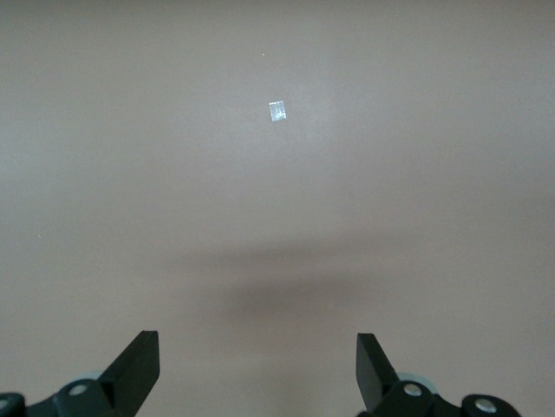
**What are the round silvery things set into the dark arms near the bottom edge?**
Screw or bolt heads

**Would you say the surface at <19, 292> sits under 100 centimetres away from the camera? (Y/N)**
Y

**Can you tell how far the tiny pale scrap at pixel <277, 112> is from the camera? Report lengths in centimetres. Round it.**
55

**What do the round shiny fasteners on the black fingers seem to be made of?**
Metal

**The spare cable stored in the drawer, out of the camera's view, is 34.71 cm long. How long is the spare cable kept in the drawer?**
34.71 cm

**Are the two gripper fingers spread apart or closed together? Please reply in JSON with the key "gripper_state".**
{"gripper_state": "spread apart"}

